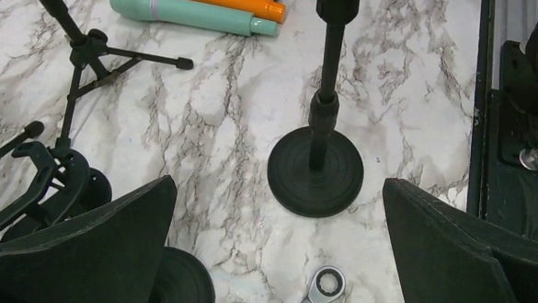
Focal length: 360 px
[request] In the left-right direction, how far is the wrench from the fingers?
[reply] Right 1.1 inches
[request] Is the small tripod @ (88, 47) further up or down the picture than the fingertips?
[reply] Up
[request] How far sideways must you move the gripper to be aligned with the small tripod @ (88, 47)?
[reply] Left 9.1 inches
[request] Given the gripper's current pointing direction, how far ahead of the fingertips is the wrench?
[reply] ~1.1 inches
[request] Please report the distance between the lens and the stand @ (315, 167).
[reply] ~15.5 inches
